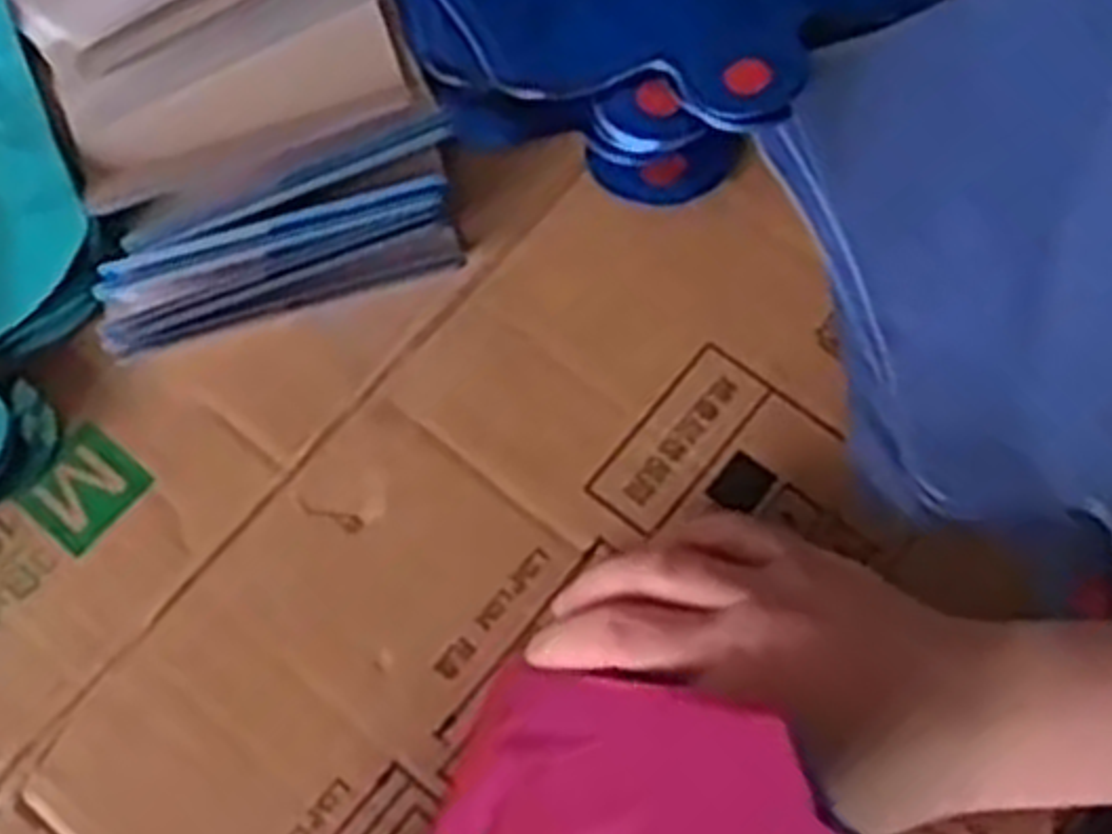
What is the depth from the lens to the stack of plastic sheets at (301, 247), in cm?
51.3
